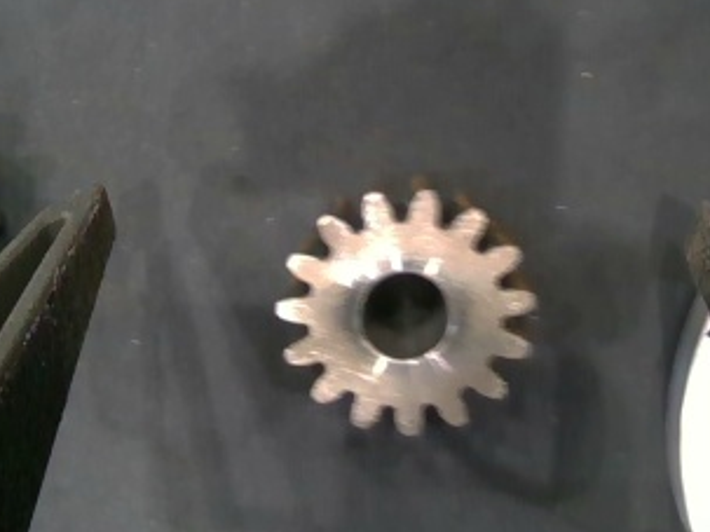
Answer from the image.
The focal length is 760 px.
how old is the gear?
Can't tell from the photo.

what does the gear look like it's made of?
Shiny, silvery metal.

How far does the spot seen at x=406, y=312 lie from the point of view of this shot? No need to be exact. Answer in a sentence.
I'd say 14 centimetres.

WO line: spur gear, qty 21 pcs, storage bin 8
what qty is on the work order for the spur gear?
The work order lists 21 pcs.

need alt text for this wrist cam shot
A silvery gear with a round center hole sits on a dark gray surface between dark gripper fingers.

